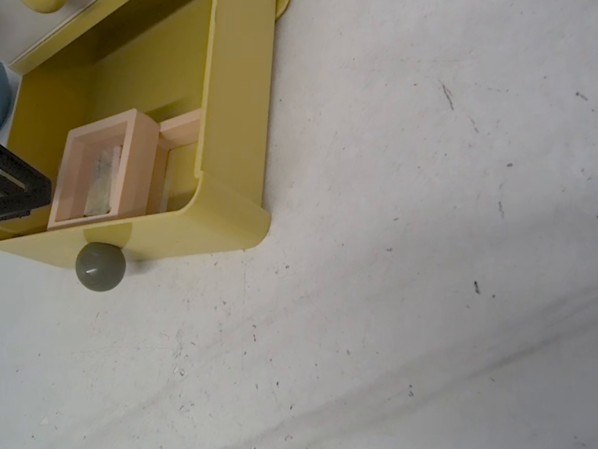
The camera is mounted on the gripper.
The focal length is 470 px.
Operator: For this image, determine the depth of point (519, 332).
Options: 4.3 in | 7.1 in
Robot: 7.1 in
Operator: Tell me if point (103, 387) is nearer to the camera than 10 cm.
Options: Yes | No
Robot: No
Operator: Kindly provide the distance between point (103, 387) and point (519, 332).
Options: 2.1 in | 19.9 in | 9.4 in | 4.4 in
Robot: 9.4 in
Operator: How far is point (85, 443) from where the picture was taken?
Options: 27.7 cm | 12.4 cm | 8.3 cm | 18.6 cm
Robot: 27.7 cm
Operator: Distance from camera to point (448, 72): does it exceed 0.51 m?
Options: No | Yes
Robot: No
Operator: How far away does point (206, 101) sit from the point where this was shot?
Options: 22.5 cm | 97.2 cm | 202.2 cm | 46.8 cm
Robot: 22.5 cm
